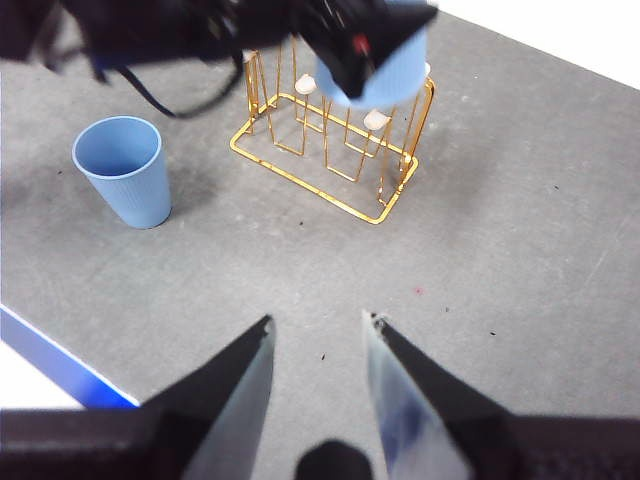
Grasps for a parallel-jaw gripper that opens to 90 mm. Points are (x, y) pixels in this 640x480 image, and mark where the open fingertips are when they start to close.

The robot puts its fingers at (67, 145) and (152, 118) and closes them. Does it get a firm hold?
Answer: No

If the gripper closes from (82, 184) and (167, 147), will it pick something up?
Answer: Yes

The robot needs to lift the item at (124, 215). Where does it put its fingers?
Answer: [[80, 180], [169, 151]]

